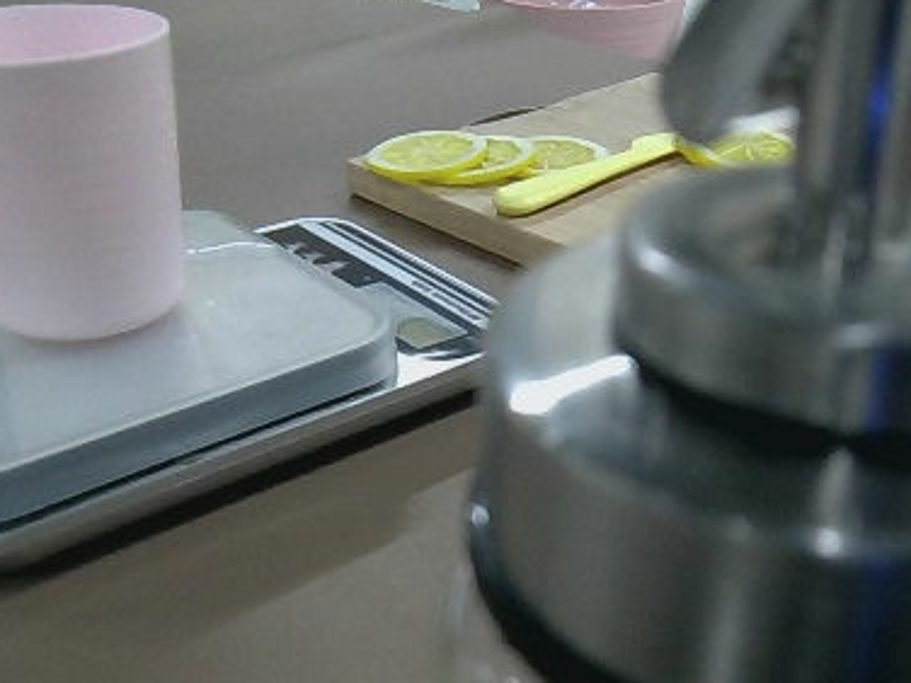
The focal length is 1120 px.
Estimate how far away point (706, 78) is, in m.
0.101
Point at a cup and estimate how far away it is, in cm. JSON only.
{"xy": [37, 107], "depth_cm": 28.9}
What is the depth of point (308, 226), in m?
0.468
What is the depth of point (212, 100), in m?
0.683
